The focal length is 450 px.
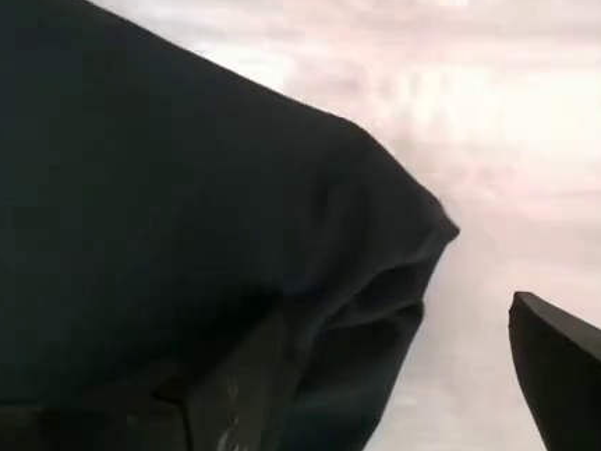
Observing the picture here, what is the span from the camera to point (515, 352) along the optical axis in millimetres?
96

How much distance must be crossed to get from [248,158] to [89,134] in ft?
0.121

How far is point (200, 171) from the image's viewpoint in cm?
11.4

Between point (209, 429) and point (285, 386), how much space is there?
42mm

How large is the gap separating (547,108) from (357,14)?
64 mm

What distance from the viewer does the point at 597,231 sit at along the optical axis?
5.35 inches

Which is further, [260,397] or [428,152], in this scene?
[428,152]

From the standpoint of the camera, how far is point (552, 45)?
0.130m

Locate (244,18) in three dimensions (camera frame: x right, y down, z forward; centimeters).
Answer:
(-1.5, -5.7, 12.8)

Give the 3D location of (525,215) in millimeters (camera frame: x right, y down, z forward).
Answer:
(70, -3, 135)

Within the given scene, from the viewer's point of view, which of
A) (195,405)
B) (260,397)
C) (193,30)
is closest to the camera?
(195,405)

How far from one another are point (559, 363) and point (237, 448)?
0.059 meters

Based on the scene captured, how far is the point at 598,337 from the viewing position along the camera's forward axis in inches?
2.91

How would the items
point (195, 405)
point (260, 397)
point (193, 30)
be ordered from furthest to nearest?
point (193, 30)
point (260, 397)
point (195, 405)

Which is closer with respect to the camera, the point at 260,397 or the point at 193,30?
the point at 260,397

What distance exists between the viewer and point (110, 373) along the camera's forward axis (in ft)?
0.380

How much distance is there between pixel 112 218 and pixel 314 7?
78 mm

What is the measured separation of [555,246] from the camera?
5.34 inches

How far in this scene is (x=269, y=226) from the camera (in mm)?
114

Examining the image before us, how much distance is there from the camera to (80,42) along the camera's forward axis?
11.2cm

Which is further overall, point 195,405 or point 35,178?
point 35,178

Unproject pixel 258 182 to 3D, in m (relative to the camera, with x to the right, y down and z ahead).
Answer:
(-0.010, -0.011, 0.114)

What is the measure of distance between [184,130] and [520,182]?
0.098 m
